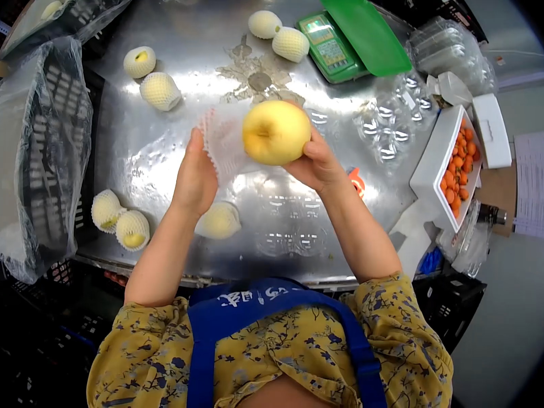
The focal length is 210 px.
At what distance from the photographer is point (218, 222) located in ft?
1.449

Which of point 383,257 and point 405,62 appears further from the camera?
point 405,62

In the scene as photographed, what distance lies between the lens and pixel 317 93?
1.667ft

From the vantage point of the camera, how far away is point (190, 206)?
0.837 feet

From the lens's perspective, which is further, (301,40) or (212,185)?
(301,40)

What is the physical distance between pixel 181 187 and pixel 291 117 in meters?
0.152

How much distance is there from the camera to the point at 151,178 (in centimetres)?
47.0

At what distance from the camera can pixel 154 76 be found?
14.19 inches

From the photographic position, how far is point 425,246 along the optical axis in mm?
641

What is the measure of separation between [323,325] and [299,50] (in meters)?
0.570

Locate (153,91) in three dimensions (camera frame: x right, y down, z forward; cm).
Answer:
(-26.6, -25.8, 37.0)

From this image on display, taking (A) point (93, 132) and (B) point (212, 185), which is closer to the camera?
(B) point (212, 185)

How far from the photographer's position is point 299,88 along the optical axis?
497 mm

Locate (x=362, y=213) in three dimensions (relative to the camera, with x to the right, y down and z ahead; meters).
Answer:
(0.137, 0.014, 0.296)

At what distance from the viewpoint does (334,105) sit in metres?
0.524

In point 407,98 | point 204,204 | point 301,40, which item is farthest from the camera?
point 407,98

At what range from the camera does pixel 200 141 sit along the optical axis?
0.712ft

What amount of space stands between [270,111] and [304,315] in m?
0.248

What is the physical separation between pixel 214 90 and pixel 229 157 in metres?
0.276

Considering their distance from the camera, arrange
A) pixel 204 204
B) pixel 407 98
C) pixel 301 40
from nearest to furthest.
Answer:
pixel 204 204 < pixel 301 40 < pixel 407 98

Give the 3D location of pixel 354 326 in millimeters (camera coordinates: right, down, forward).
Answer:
(108, 157, 221)

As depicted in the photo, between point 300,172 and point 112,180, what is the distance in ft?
1.606

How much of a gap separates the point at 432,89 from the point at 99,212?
45.50 inches
